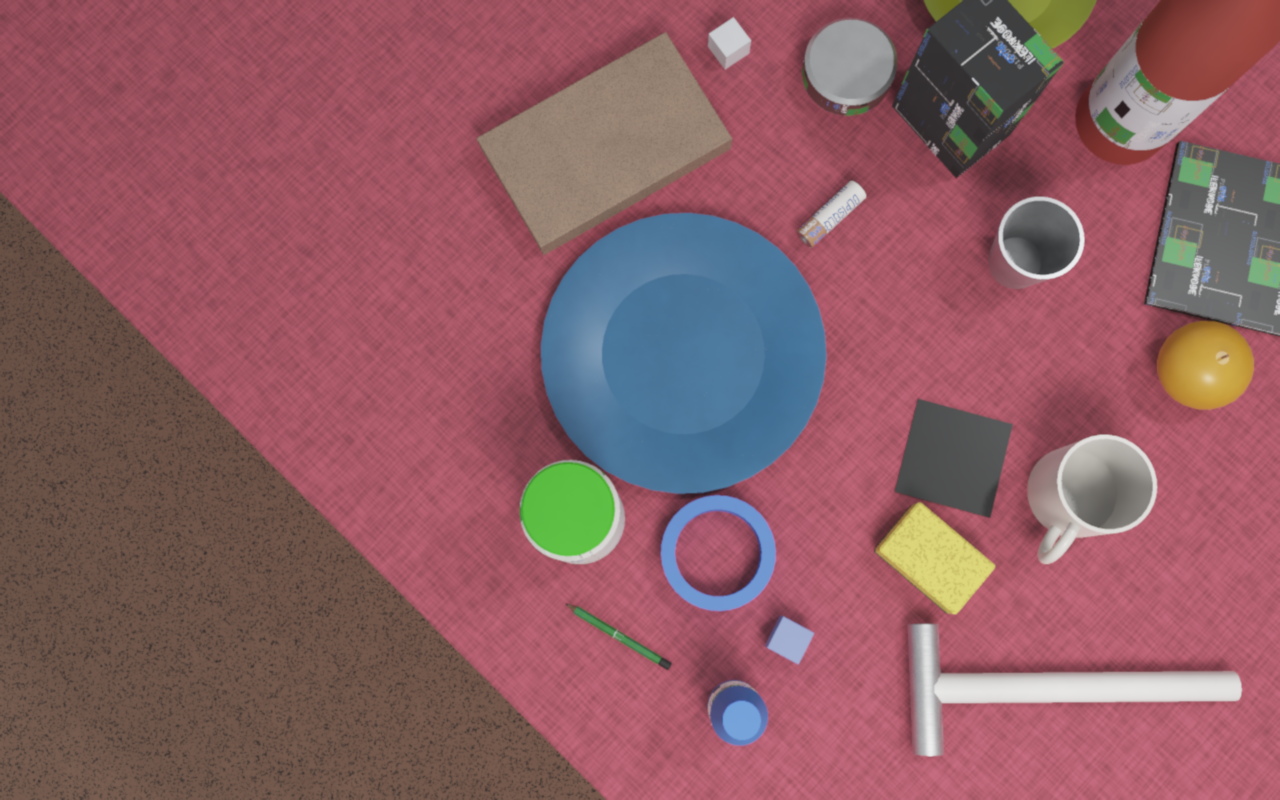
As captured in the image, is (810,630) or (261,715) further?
(261,715)

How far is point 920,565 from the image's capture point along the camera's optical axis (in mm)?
1096

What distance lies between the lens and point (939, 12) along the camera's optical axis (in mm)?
1188

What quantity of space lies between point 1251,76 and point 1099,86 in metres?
0.183

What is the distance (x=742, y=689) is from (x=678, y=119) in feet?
1.683

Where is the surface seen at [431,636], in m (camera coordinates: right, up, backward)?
(-0.329, -0.373, -2.002)

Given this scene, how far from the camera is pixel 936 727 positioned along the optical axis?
1.084 metres

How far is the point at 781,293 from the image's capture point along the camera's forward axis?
115.7 centimetres

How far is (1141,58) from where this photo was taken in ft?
3.363

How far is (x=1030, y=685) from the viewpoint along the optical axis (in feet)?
3.566

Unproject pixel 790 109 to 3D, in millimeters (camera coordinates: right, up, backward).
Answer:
(142, 274, -1196)

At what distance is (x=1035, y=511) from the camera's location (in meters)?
1.126

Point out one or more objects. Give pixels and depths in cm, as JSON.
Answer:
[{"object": "plate", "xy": [683, 353], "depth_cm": 115.9}, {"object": "tile", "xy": [953, 458], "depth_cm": 114.1}]

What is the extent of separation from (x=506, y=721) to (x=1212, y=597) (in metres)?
1.164

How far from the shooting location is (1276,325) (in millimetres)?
1145

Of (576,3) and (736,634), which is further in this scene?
(576,3)

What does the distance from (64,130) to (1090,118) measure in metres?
0.958

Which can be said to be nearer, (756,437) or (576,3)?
(756,437)
